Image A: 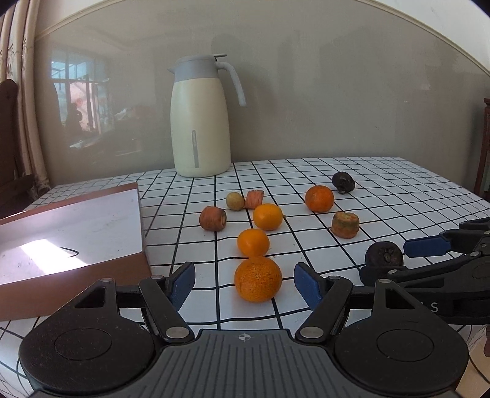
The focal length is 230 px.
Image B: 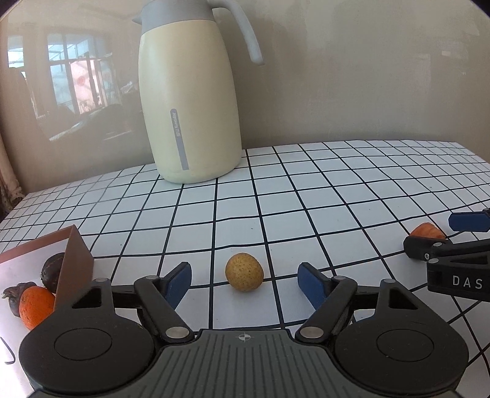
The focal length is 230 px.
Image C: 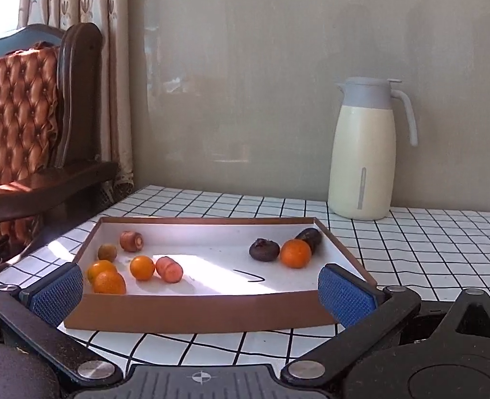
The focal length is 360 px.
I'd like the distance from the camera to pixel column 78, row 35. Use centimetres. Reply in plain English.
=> The distance between the camera and pixel column 78, row 35 comes out to 66.9 centimeters.
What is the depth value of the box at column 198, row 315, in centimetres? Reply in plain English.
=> The z-distance from the camera to the box at column 198, row 315 is 33.4 centimeters.
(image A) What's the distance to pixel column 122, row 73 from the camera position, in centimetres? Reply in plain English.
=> The distance between the camera and pixel column 122, row 73 comes out to 47.4 centimeters.
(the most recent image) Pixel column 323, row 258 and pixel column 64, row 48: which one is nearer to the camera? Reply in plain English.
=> Between pixel column 323, row 258 and pixel column 64, row 48, the one more in the foreground is pixel column 323, row 258.
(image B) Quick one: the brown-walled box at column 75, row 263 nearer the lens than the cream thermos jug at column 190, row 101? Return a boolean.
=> true
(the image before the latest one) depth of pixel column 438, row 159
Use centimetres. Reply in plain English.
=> The photo places pixel column 438, row 159 at a depth of 31.0 centimeters.
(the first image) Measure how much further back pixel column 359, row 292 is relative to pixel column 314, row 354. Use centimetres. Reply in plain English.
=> From the camera, pixel column 359, row 292 is more distant than pixel column 314, row 354 by 3.3 centimeters.
